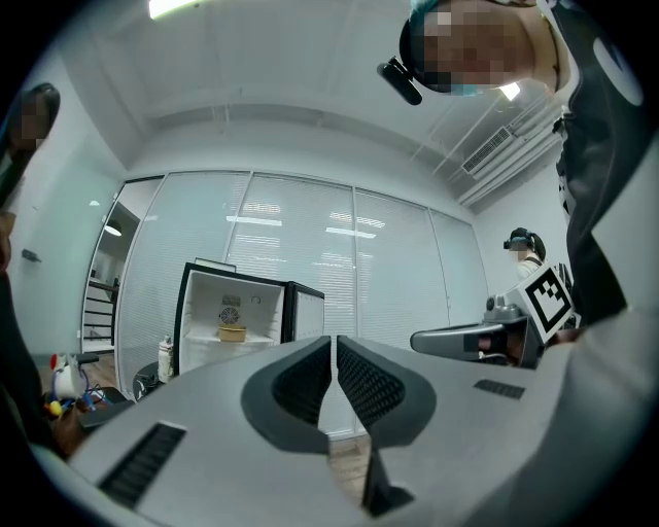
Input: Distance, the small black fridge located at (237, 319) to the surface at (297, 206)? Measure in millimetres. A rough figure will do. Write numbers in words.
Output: One thousand eighty-one millimetres
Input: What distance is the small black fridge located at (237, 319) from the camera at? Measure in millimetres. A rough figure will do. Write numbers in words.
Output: Six hundred sixty-seven millimetres
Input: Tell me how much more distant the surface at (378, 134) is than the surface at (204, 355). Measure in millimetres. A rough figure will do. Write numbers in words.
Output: One thousand two hundred sixty-seven millimetres
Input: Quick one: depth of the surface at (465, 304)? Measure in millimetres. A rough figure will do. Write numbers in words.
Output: One thousand five hundred ninety-two millimetres
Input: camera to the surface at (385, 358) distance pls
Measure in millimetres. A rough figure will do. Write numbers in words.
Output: Seventy-three millimetres
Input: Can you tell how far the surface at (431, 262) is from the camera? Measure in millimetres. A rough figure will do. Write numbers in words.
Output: One thousand five hundred ninety-nine millimetres
